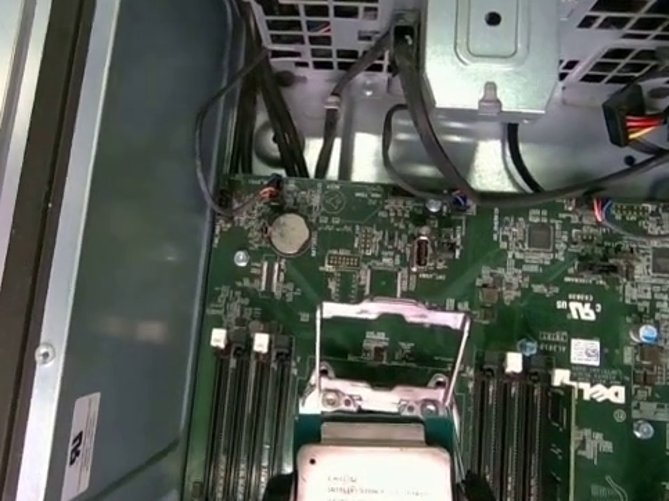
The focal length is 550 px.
Question: How far apart are point 565,422 and the thin silvery square-frame cpu cover at 394,335 in real space, point to point?
1. 8.8 centimetres 2. 6.2 centimetres 3. 17.6 centimetres 4. 12.4 centimetres
Answer: 1. 8.8 centimetres

Question: What's the distance from my viewpoint to the thin silvery square-frame cpu cover at 394,335?
1. 53.3 centimetres 2. 27.0 centimetres 3. 74.8 centimetres 4. 37.9 centimetres
Answer: 2. 27.0 centimetres

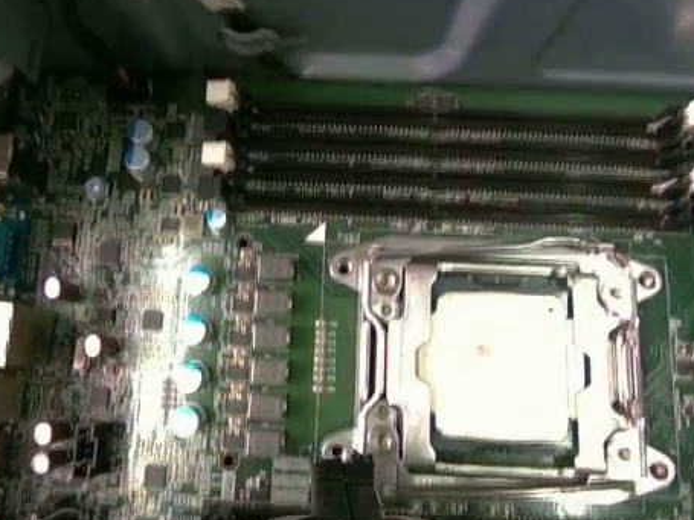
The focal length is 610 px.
Question: How far apart are the cpu cover at 623,368 and point 606,381 in real space, point to point? Give it in centimeters.
Answer: 0.7 centimetres

Question: What's the distance from my viewpoint to the cpu cover at 623,368?
1. 18.5 centimetres 2. 40.6 centimetres
Answer: 1. 18.5 centimetres

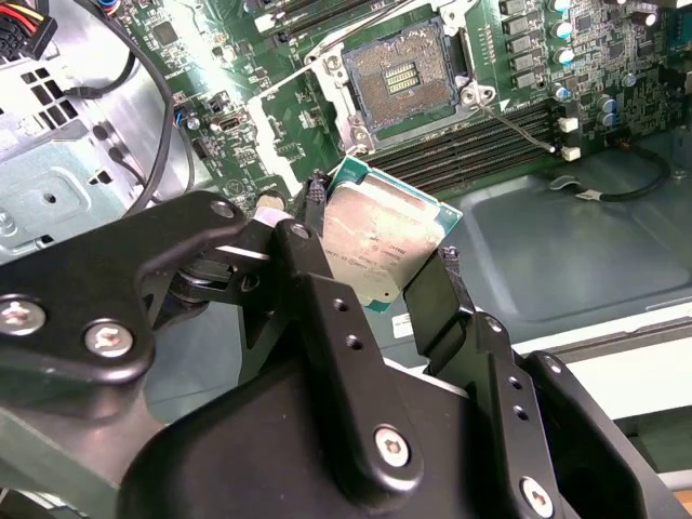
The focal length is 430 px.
Question: How far apart are point 258,403 and the cpu at 384,243 in real space, point to point?
1. 6.0 centimetres 2. 14.0 centimetres 3. 21.3 centimetres 4. 9.1 centimetres
Answer: 4. 9.1 centimetres

Question: What's the distance from my viewpoint to the cpu at 384,243?
1. 47.7 centimetres 2. 15.0 centimetres 3. 22.1 centimetres 4. 32.5 centimetres
Answer: 2. 15.0 centimetres

